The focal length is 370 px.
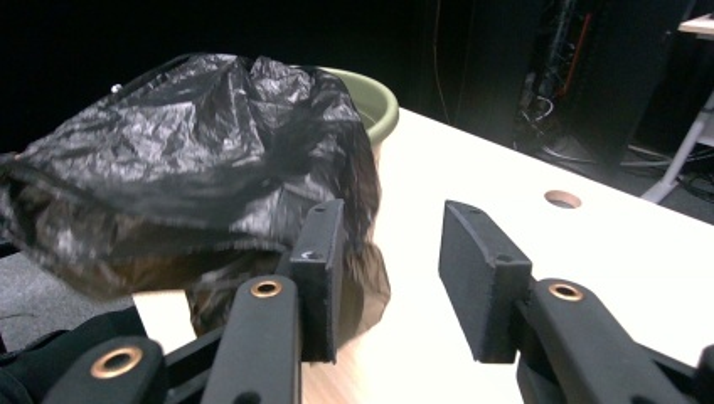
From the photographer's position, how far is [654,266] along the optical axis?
40.5 centimetres

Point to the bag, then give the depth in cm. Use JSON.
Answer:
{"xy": [186, 160], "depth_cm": 17.1}

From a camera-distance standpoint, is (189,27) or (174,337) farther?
(189,27)

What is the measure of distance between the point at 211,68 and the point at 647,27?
1.86 metres

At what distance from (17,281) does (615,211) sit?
179.7cm

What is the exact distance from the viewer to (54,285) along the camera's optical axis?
130.4 centimetres

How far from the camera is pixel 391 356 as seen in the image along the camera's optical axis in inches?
12.56

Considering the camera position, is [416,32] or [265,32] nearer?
[265,32]

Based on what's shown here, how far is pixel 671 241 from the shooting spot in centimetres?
43.9

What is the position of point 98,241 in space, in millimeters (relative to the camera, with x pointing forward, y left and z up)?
(134, 95, -15)

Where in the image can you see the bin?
(379,101)

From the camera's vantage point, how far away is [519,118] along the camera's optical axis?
1816mm

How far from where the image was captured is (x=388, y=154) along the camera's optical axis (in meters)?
0.64

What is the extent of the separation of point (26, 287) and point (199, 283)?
1.62m

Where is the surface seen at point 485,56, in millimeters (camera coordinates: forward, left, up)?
(1626, -576, 649)

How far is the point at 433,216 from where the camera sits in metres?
0.48

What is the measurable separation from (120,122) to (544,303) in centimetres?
18.7

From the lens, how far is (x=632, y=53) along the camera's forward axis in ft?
5.11

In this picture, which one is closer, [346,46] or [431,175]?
[431,175]
